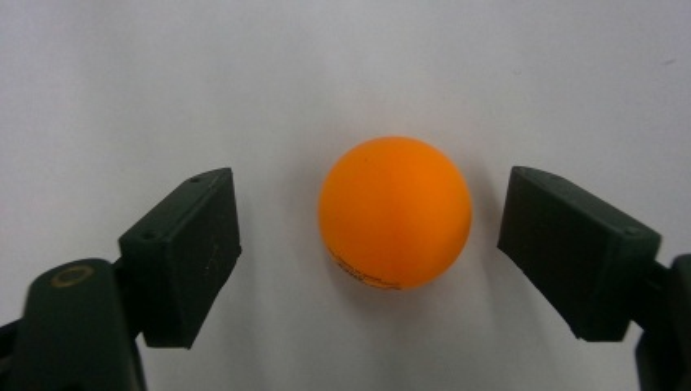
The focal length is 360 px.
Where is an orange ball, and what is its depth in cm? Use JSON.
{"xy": [395, 214], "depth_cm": 7.9}
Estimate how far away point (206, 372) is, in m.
0.12
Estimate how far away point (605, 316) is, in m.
0.07
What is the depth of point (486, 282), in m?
0.11
